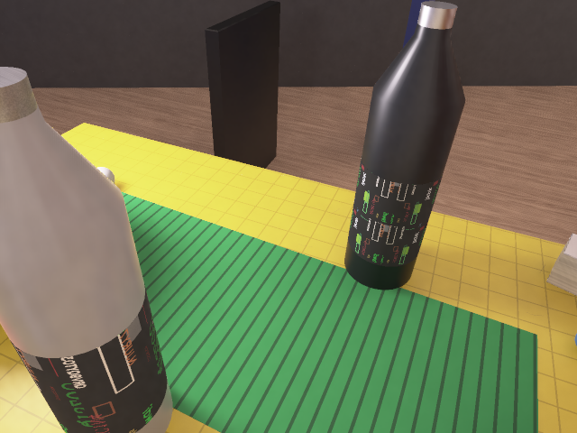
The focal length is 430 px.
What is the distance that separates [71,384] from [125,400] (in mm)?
47

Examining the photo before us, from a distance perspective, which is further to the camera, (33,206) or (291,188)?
(291,188)

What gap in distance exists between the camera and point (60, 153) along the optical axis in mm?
219

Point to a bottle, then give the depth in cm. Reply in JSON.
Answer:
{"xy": [405, 152], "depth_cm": 40.7}

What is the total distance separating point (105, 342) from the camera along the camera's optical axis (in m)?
0.267

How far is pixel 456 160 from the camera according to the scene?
2486mm

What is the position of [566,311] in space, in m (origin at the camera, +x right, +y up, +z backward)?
(0.332, -0.114, -0.507)

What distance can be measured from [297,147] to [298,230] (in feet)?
6.461

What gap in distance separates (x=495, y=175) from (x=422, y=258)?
2064 mm

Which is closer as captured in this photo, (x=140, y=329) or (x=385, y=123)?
(x=140, y=329)

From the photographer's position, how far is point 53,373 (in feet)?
0.878

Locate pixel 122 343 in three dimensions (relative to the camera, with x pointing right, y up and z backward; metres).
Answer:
(-0.109, -0.083, -0.279)

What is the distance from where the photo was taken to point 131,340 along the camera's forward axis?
286 mm

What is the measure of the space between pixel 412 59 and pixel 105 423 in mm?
386

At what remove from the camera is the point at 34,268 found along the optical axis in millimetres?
214

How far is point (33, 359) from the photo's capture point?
26.2 centimetres

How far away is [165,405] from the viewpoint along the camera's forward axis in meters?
0.366

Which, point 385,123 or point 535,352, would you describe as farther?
point 535,352
